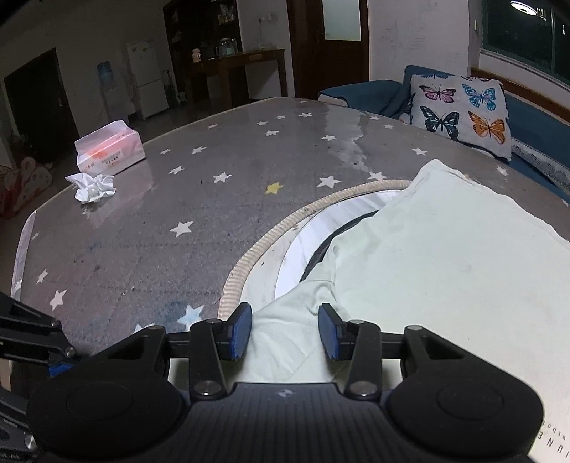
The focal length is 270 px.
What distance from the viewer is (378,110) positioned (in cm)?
137.0

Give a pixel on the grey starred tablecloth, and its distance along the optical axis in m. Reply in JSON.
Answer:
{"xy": [177, 213], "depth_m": 0.270}

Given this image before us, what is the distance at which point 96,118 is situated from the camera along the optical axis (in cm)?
327.1

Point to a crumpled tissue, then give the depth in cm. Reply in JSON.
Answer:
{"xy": [94, 187], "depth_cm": 31.3}

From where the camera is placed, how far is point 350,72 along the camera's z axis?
6.463ft

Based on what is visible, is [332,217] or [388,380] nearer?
[388,380]

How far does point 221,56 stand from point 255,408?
110.95 inches

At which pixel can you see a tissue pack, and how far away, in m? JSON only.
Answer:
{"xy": [110, 147], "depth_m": 0.358}

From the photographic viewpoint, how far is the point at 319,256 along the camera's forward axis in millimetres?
212

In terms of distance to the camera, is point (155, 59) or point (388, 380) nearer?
point (388, 380)

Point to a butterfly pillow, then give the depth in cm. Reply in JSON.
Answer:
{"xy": [460, 107], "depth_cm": 104.6}

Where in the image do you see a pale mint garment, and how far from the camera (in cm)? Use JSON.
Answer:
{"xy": [446, 267], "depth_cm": 18.5}

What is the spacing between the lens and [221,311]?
17.6 cm

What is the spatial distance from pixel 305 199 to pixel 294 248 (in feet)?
0.225

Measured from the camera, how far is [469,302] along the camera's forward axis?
0.159 metres

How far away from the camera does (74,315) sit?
0.178 meters

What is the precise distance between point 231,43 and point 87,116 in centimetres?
289.9

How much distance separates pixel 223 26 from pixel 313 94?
1726 millimetres

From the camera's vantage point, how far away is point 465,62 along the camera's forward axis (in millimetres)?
1121

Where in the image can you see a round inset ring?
(295, 242)

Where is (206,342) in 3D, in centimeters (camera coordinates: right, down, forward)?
(-2.7, 3.3, 8.3)

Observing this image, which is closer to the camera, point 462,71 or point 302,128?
point 302,128

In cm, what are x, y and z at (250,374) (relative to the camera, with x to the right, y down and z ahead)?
(-1.8, 6.8, 12.8)
